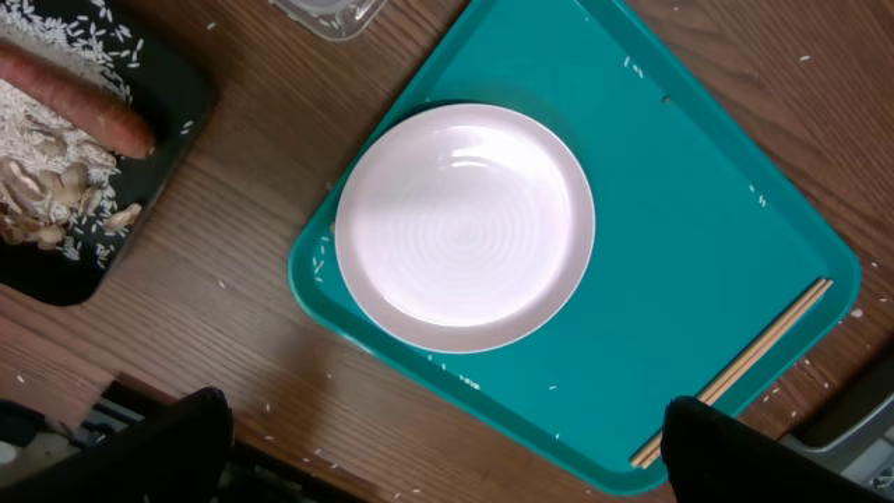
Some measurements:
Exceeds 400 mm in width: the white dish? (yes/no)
No.

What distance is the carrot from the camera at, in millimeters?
259 mm.

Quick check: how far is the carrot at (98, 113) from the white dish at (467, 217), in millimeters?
236 mm.

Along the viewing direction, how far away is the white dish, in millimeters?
336 mm.

